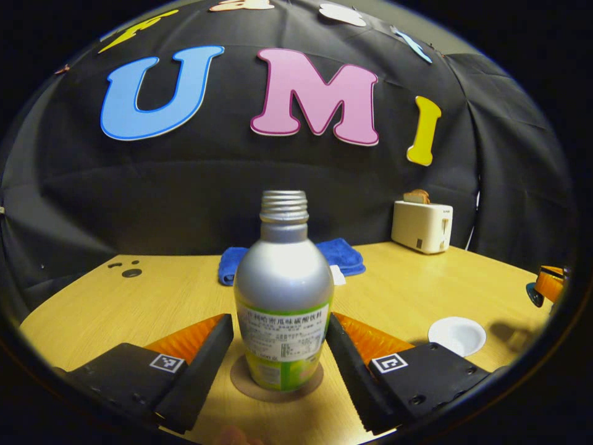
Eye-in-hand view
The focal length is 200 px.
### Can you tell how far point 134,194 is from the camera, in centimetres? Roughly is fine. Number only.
33

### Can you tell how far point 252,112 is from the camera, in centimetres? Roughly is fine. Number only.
36

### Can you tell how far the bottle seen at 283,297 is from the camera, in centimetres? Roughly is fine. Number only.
9

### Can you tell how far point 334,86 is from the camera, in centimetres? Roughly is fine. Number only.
38

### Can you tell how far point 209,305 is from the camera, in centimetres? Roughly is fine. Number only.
25

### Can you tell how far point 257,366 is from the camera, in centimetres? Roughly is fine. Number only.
10

